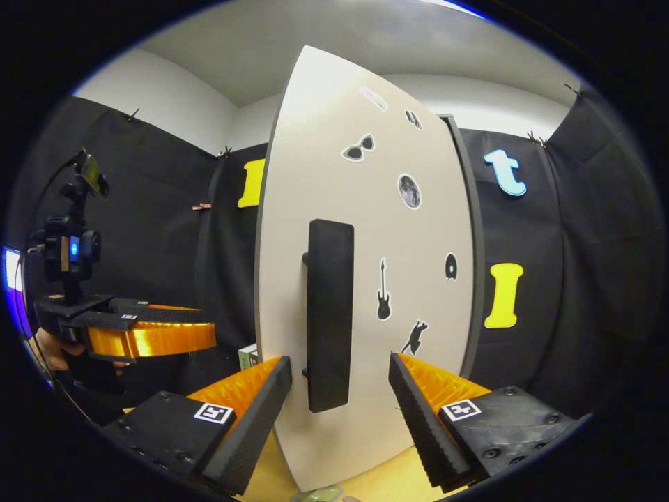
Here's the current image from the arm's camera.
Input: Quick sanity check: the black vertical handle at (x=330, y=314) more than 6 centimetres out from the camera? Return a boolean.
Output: true
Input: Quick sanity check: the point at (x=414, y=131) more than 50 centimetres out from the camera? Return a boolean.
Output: false
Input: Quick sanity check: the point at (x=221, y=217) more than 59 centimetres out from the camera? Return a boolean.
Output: true
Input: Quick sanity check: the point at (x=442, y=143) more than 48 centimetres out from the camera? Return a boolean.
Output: false
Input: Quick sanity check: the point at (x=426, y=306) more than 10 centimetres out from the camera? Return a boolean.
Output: true
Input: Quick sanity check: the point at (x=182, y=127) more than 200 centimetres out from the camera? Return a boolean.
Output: false
